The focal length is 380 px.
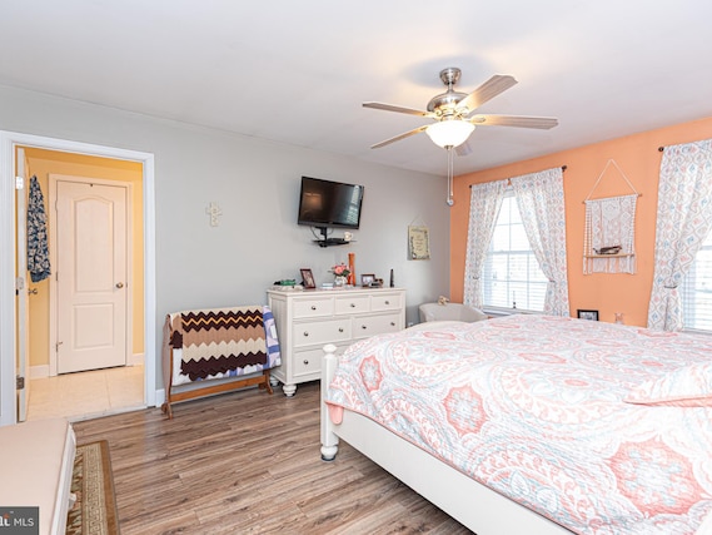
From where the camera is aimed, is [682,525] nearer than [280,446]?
Yes

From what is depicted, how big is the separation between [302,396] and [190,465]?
1.30 m

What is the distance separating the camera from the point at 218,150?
3564 millimetres

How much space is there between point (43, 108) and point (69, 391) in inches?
99.8

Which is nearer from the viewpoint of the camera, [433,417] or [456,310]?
[433,417]

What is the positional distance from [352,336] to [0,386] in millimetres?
2751

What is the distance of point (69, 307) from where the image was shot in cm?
426

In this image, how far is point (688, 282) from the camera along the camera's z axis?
3.38m

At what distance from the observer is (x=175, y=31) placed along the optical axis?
6.71ft

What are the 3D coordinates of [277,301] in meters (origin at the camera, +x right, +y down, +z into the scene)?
(-0.76, 0.33, 3.70)

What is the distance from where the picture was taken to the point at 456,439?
60.7 inches

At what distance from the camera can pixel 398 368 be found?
1858 millimetres

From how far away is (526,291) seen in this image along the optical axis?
458 cm

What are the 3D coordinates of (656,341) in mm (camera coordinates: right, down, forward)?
(1655, 406, 2123)

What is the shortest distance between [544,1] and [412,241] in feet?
11.0

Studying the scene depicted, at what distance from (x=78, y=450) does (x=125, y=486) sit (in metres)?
0.66

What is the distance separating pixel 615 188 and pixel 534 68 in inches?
78.9

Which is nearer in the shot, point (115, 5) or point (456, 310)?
point (115, 5)

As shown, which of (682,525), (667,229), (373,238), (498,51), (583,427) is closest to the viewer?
(682,525)

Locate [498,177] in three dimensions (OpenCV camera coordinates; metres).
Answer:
(1.79, -1.13, 4.81)

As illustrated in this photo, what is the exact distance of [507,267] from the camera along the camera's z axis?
15.7ft

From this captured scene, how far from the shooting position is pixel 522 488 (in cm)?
132

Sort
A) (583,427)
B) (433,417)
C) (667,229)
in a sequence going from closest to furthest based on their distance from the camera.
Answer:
(583,427) < (433,417) < (667,229)
